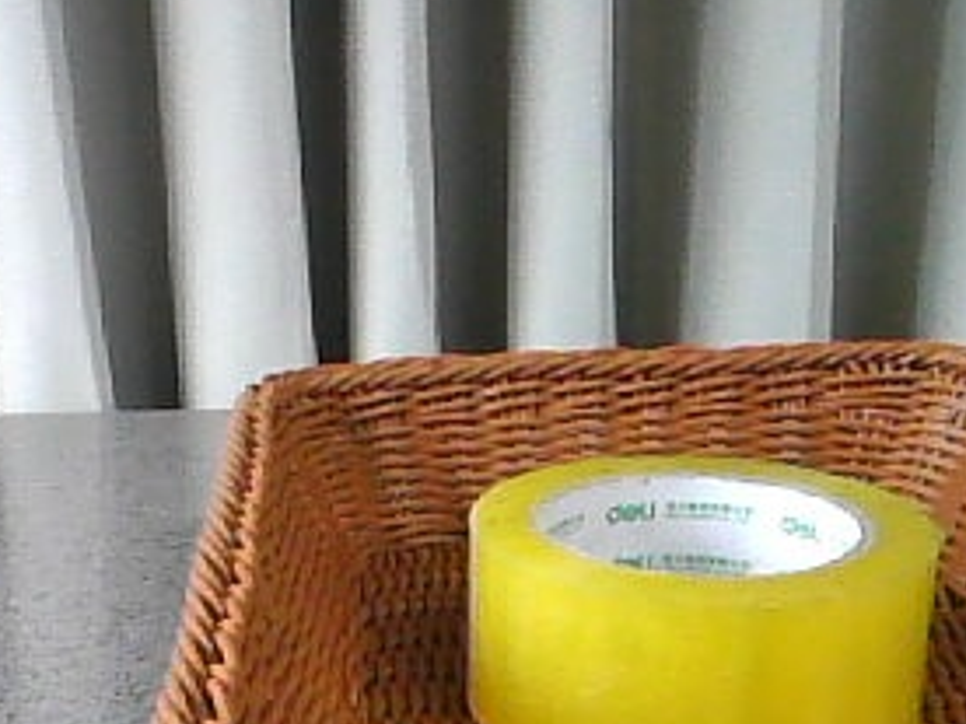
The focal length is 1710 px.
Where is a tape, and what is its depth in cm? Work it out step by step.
Position in the image: (701, 627)
Edges: (470, 629), (925, 629)
Span in the image = 925 - 470 = 455 px
Real span ≈ 10.6 cm
Depth = focal length × real span / span in the image = 1710 × 10.6 / 455 = 39.8 cm
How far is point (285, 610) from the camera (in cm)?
41.2
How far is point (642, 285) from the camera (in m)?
0.779
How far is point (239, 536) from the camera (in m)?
0.418
